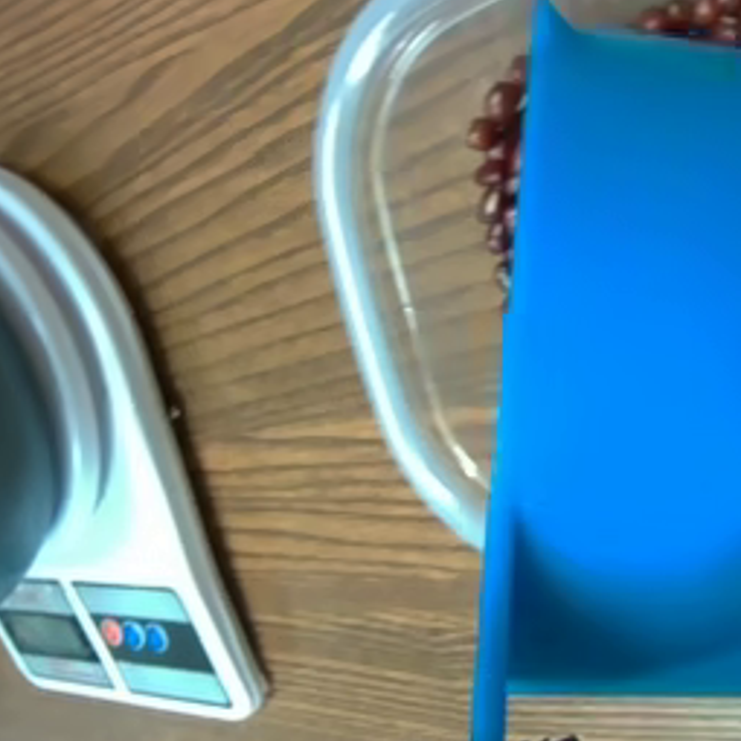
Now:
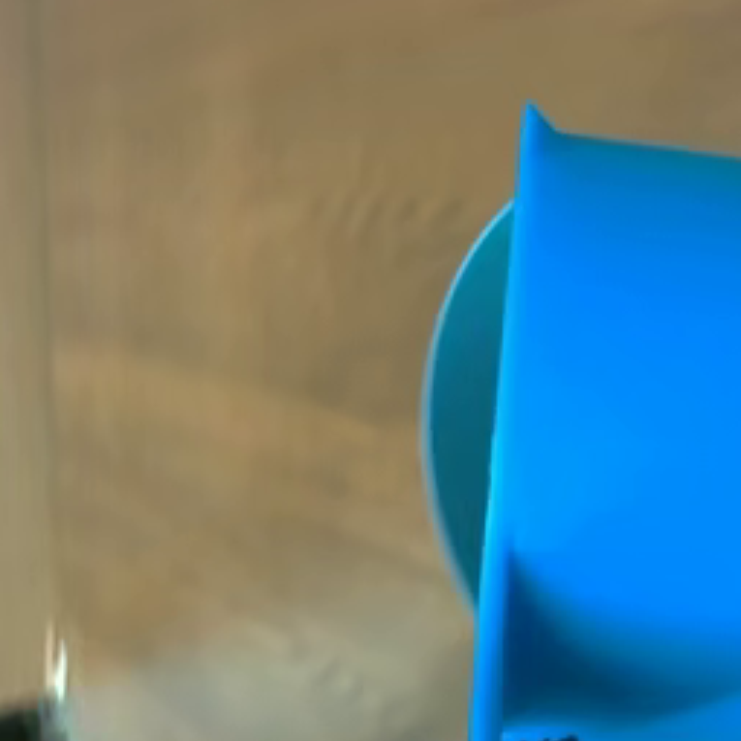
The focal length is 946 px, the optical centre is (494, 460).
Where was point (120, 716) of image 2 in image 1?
out of view
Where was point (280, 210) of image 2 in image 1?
out of view
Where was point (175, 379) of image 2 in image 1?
out of view
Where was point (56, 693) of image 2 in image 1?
out of view
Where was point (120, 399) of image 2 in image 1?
out of view
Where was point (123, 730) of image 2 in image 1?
out of view
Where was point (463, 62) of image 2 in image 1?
out of view
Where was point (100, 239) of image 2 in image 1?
out of view
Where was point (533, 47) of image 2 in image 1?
out of view
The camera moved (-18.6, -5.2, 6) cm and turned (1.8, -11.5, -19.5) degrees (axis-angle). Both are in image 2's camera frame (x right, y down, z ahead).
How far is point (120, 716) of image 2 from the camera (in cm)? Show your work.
In image 1: out of view, so can't triangulate
Depth by eye ≈ 85.7 cm
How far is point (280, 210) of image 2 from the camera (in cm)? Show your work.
In image 1: out of view, so can't triangulate
Depth by eye ≈ 57.6 cm
